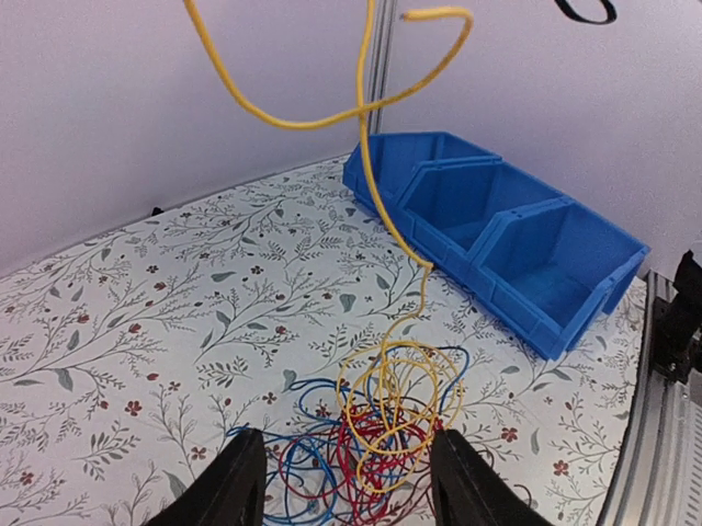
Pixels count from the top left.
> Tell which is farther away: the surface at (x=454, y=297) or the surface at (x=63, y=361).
the surface at (x=454, y=297)
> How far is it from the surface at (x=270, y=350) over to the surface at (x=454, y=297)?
0.241 metres
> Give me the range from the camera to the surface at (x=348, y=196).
0.669 metres
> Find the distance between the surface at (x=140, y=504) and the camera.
0.214 metres
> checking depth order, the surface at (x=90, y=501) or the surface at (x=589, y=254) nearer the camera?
the surface at (x=90, y=501)
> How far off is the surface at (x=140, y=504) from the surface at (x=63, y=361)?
0.187 metres
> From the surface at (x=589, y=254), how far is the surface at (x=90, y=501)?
0.673 metres
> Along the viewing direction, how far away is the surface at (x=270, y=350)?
0.365 metres
